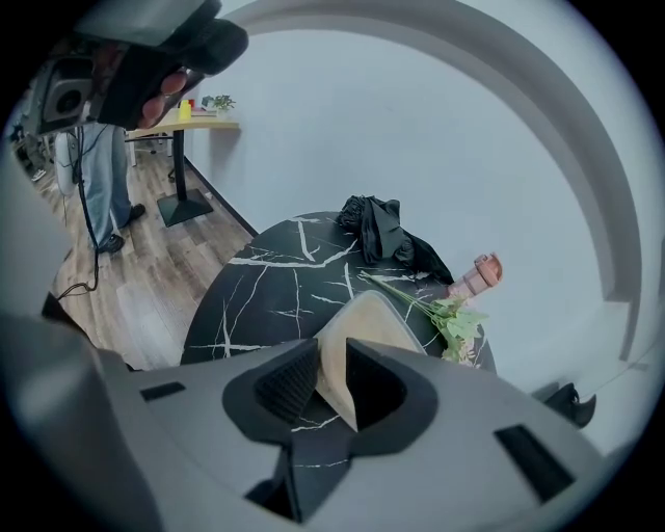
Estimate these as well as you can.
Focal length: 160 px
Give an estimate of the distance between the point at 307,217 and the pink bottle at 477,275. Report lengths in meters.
0.484 m
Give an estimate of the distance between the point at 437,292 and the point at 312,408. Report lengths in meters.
0.414 m
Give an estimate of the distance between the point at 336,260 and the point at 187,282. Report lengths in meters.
0.959 m
